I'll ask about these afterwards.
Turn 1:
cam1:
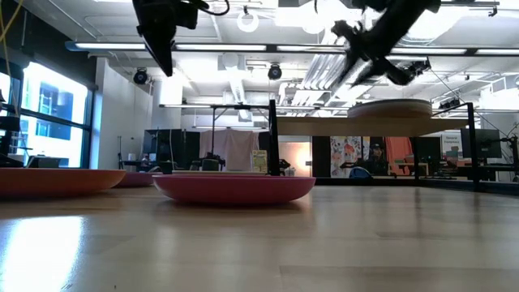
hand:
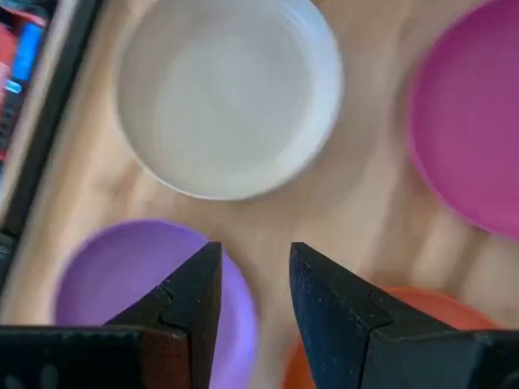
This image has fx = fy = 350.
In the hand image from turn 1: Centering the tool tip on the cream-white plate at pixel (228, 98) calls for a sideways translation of one centimetre left.
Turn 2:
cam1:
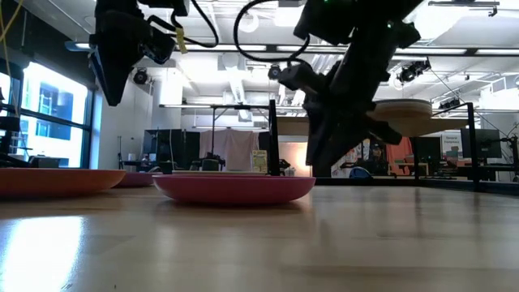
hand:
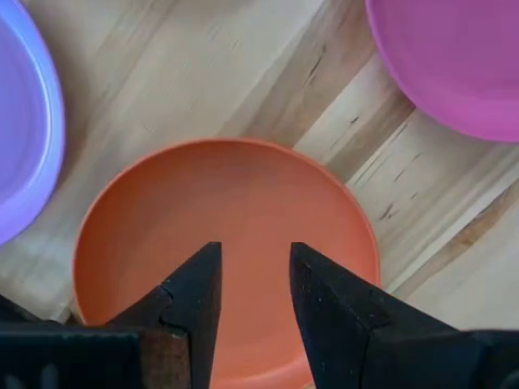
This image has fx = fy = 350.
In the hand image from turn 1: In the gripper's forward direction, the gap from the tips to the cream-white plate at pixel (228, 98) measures twenty-four centimetres.
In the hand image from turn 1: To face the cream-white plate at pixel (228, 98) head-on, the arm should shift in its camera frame up.
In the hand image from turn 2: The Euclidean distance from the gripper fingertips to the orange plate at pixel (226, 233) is fourteen centimetres.
